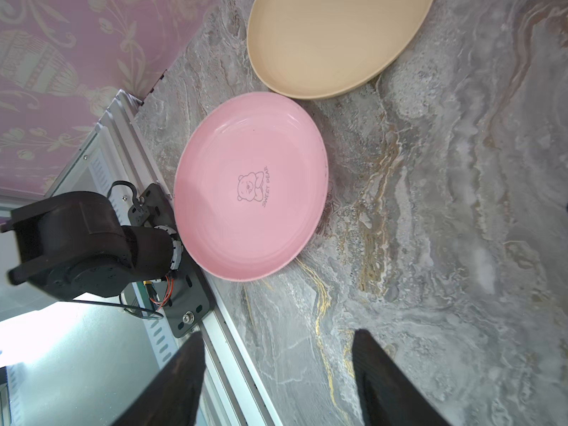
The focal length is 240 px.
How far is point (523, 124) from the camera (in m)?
0.193
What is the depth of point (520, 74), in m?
0.198
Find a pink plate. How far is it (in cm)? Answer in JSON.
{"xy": [251, 184], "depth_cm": 29.4}
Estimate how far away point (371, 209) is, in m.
0.234
